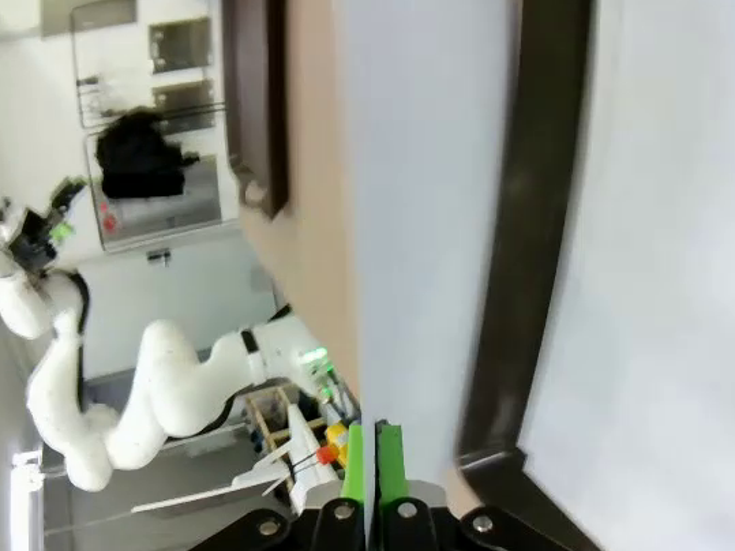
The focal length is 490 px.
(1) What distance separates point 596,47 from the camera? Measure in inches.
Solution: 7.2
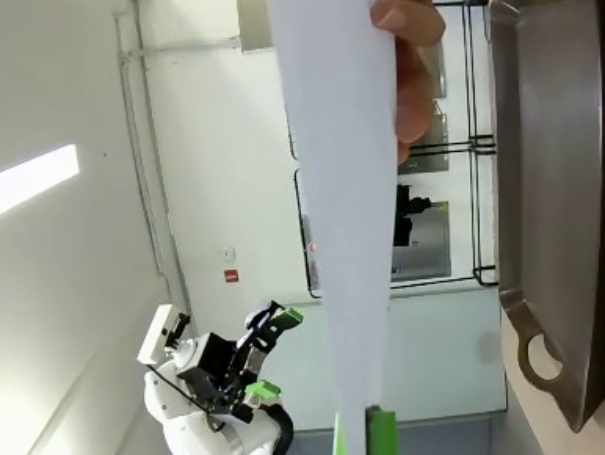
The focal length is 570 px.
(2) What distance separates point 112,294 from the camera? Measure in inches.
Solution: 140.4
